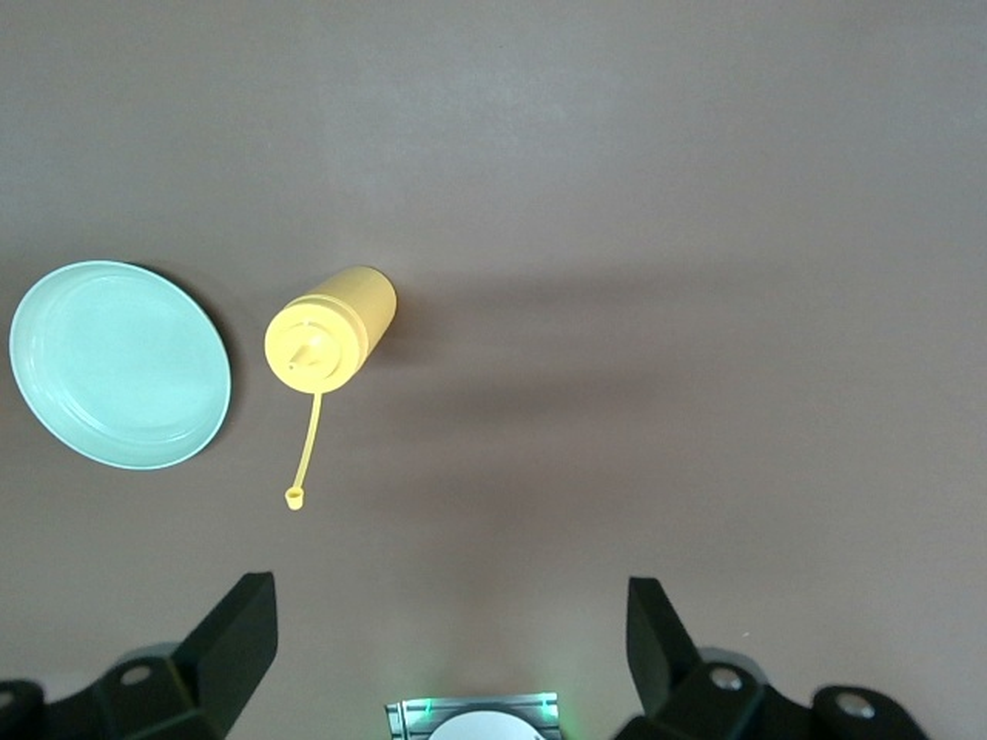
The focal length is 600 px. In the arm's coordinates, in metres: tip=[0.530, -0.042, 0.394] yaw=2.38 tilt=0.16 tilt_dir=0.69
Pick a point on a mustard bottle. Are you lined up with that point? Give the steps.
Mustard bottle: at (330, 333)
Going straight down, the gripper lands at: (489, 317)
Error right in the picture ≈ -0.097 m
Error up in the picture ≈ 0.022 m, after correcting for the viewing angle (in raw pixels, the point is below the landing spot)
Picture right, in the arm's axes = (cos(yaw), sin(yaw)) = (cos(2.38), sin(2.38)) = (-0.724, 0.690)
Picture up, in the arm's axes = (-sin(yaw), cos(yaw)) = (-0.690, -0.724)
Move = error right · picture right + error up · picture up = -0.097 · (-0.724, 0.690) + 0.022 · (-0.690, -0.724) = (0.055, -0.083) m
New position = tip + move = (0.530, -0.042) + (0.055, -0.083) = (0.585, -0.125) m
Distance to move = √(0.055² + (-0.083)²) = 0.100 m
Lined up (within 0.02 m)? 0.100 ≥ 0.02, so no
